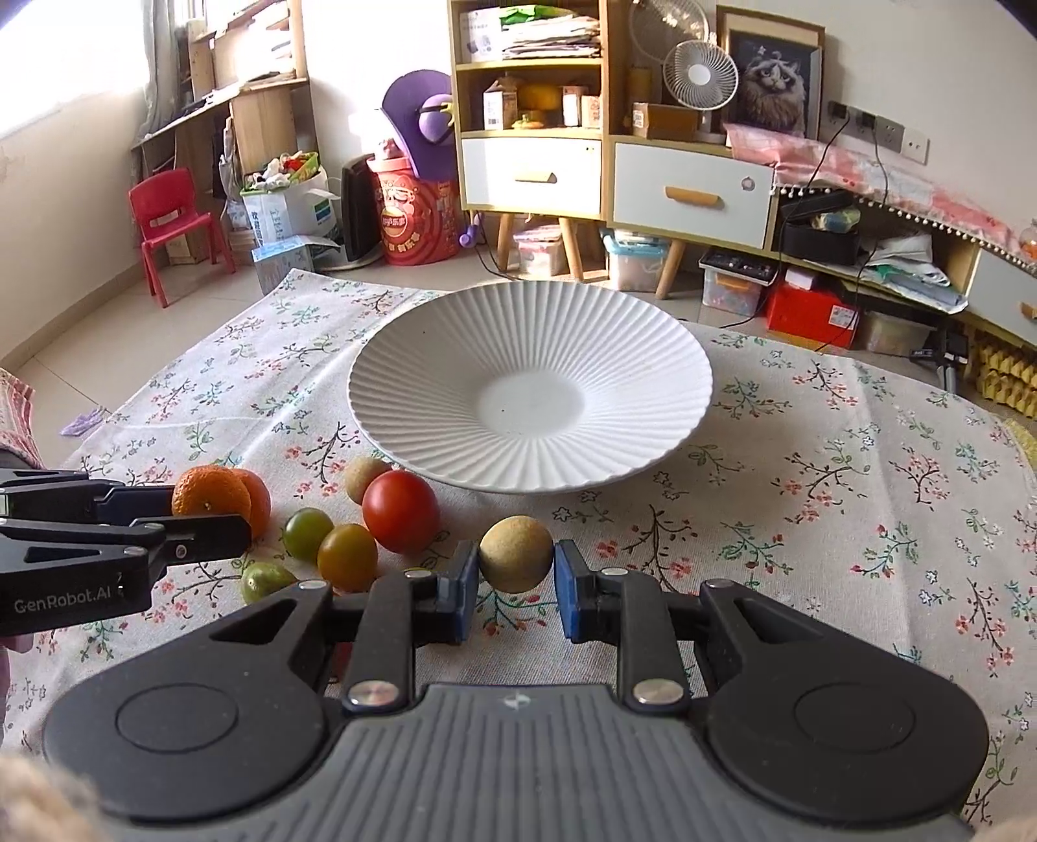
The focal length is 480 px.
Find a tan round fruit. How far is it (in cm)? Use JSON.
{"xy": [516, 550], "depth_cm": 13.8}
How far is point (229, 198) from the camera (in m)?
1.368
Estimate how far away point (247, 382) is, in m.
0.338
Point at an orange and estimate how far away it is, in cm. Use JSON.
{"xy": [257, 489], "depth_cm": 22.5}
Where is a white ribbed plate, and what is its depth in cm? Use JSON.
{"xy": [520, 387], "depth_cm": 30.6}
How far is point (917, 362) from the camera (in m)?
0.883
